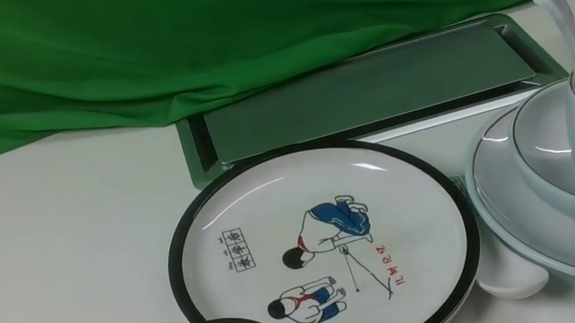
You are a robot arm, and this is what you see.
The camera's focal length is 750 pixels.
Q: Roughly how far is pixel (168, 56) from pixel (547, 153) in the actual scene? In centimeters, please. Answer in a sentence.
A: Pixel (168, 56) and pixel (547, 153) sit about 29.9cm from each other.
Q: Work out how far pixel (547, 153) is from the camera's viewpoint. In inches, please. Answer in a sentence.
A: The camera sees pixel (547, 153) at a depth of 18.7in.
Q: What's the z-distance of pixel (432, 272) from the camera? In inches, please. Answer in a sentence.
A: Measured from the camera, pixel (432, 272) is 17.4in away.
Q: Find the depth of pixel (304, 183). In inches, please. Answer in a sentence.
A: Pixel (304, 183) sits 20.4in from the camera.
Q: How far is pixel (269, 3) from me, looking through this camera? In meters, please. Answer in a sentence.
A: Along the camera's viewing axis, pixel (269, 3) is 0.602m out.
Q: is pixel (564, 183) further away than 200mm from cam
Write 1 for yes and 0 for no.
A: 1
